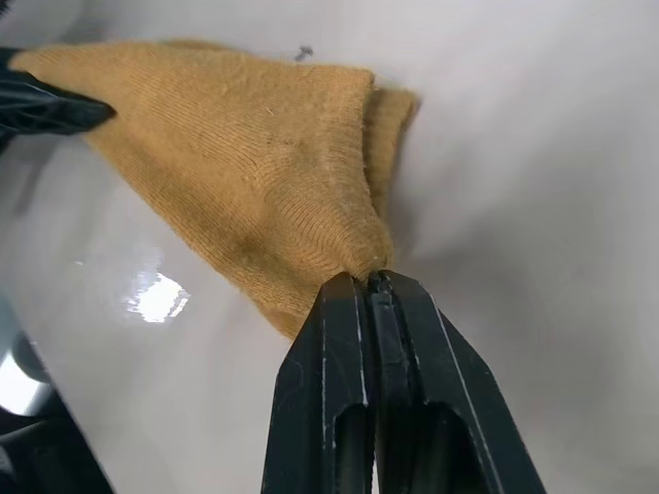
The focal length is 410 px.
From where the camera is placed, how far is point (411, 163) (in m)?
0.144

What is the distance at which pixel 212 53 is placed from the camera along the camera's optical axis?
0.160 metres

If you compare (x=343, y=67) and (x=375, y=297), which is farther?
(x=343, y=67)

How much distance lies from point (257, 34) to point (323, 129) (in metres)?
0.099

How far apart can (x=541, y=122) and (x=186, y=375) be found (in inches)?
6.09

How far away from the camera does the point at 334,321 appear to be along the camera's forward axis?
2.73 inches

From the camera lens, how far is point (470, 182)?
0.135 meters

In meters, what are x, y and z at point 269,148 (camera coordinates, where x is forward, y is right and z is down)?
(0.124, -0.017, -0.030)

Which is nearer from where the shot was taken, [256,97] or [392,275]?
[392,275]

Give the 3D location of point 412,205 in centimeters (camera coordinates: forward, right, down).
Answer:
(13.9, 3.0, -1.4)

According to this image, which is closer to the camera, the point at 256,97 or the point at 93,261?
the point at 256,97

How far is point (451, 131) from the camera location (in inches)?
5.62

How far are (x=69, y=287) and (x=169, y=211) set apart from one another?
0.096m

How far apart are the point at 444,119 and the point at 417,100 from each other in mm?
14

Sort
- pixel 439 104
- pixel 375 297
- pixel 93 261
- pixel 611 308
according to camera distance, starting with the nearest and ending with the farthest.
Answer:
pixel 375 297 < pixel 611 308 < pixel 439 104 < pixel 93 261

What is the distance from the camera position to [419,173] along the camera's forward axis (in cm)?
14.2

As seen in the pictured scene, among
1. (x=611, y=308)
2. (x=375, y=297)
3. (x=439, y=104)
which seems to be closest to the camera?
(x=375, y=297)

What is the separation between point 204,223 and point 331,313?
0.247ft

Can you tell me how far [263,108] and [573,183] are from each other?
0.331 feet

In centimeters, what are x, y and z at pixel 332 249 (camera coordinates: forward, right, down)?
(10.2, 0.2, 0.1)

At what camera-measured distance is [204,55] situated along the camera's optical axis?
0.160 m

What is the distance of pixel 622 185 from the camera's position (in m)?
0.118

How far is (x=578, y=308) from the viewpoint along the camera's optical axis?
4.44 inches
